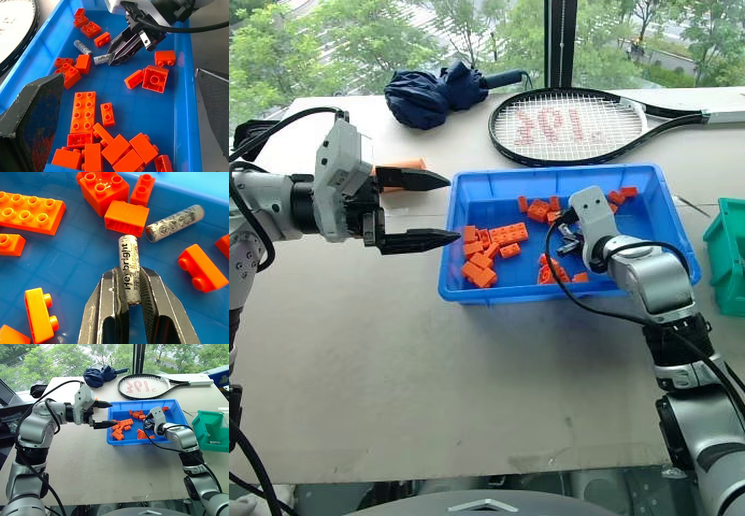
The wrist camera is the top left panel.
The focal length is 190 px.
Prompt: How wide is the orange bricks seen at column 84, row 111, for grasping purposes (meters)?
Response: About 0.031 m across.

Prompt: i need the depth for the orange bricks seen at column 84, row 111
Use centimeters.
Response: Close to 24.9 cm.

